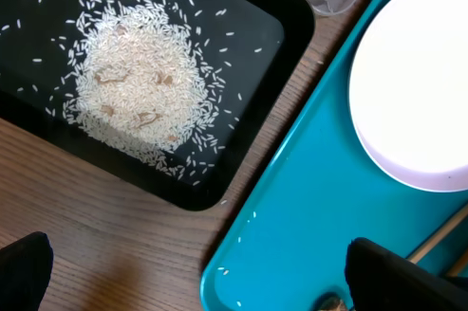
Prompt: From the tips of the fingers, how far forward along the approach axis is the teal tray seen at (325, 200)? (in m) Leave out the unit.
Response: 0.167

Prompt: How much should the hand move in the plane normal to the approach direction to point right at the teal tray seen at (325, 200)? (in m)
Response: 0.119 right, then 0.107 down

